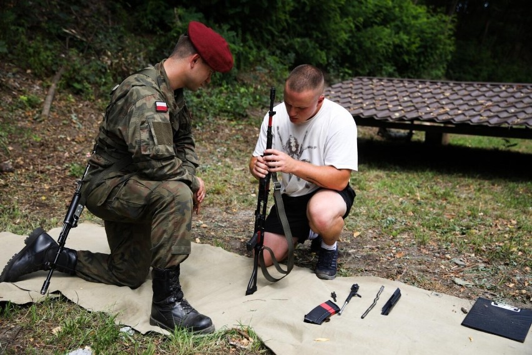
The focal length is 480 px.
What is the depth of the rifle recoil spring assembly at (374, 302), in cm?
308.0
